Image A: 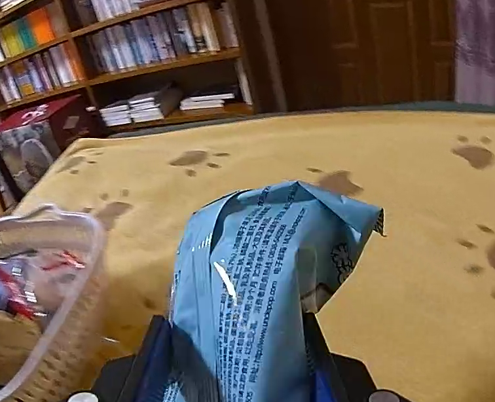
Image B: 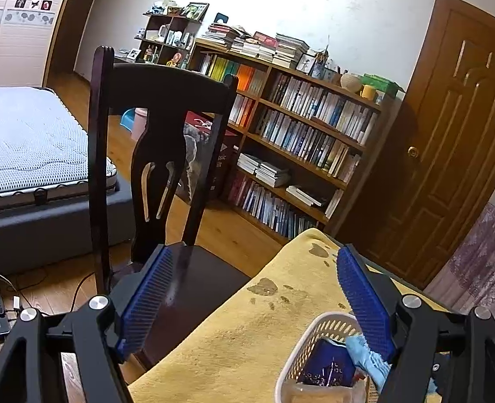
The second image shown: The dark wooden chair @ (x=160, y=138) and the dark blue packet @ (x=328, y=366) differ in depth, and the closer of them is the dark blue packet.
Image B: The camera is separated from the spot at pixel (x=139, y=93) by 0.49 metres.
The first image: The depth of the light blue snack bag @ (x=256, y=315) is 0.10 metres.
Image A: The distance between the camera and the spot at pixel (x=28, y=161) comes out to 1.77 metres.
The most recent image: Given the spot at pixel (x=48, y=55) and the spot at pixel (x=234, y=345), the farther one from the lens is the spot at pixel (x=48, y=55).
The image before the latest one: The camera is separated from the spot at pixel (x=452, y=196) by 0.31 metres.
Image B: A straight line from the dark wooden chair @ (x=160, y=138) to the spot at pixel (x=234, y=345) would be 0.49 metres long.
